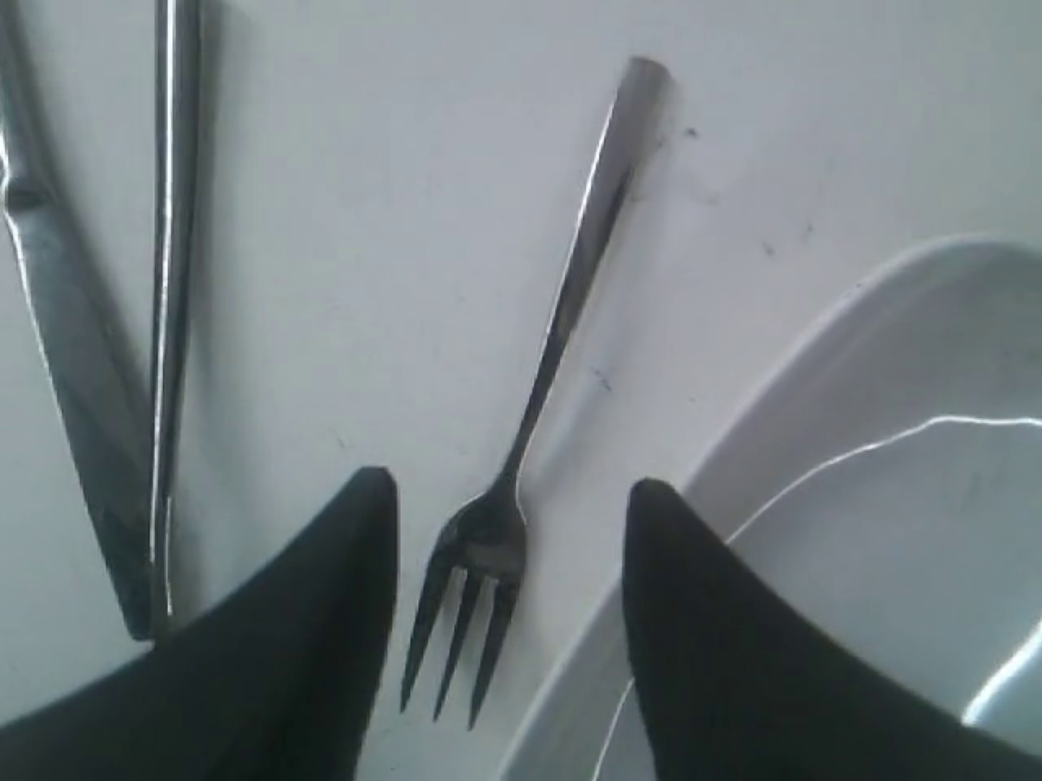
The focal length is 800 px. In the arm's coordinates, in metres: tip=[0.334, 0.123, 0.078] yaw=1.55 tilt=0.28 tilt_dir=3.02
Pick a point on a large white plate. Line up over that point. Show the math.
Large white plate: pixel (880, 539)
Going straight down, the gripper lands at: (503, 473)
Offset right in the image ≈ 0.093 m
Offset up in the image ≈ -0.016 m
Image right, in the arm's axes = (cos(yaw), sin(yaw)) = (cos(1.55), sin(1.55)) = (0.021, 1.000)
Image up, in the arm's axes = (-sin(yaw), cos(yaw)) = (-1.000, 0.021)
Move = offset right * image right + offset up * image up = 0.093 * (0.021, 1.000) + (-0.016) * (-1.000, 0.021) = (0.018, 0.093) m
Goal = tip + move = (0.334, 0.123) + (0.018, 0.093) = (0.352, 0.216) m
Length of the move = sqrt(0.018^2 + 0.093^2) = 0.095 m
Lined up before the move (within 0.02 m)? 0.095 >= 0.02, so no
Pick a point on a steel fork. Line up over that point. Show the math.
Steel fork: pixel (546, 392)
Going straight down, the gripper lands at: (503, 473)
Offset right in the image ≈ 0.010 m
Offset up in the image ≈ 0.019 m
Image right, in the arm's axes = (cos(yaw), sin(yaw)) = (cos(1.55), sin(1.55)) = (0.021, 1.000)
Image up, in the arm's axes = (-sin(yaw), cos(yaw)) = (-1.000, 0.021)
Move = offset right * image right + offset up * image up = 0.010 * (0.021, 1.000) + 0.019 * (-1.000, 0.021) = (-0.019, 0.010) m
Goal = tip + move = (0.334, 0.123) + (-0.019, 0.010) = (0.315, 0.133) m
Length of the move = sqrt((-0.019)^2 + 0.010^2) = 0.021 m
Lined up before the move (within 0.02 m)? 0.021 >= 0.02, so no
